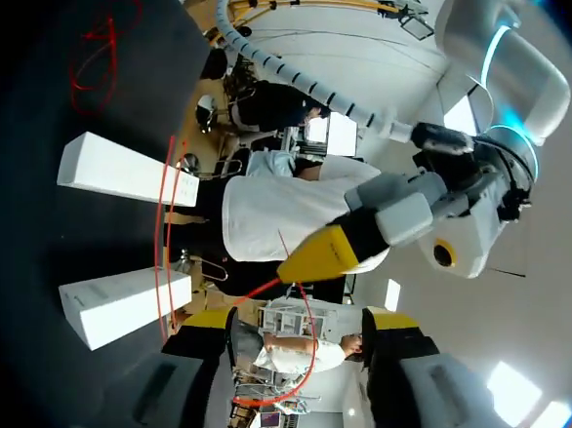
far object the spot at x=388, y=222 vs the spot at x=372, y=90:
the spot at x=372, y=90
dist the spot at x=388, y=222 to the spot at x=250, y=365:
4.59 metres
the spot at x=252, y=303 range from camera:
3.50 metres
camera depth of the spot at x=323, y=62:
2.21 metres
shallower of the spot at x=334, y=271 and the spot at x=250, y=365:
the spot at x=334, y=271
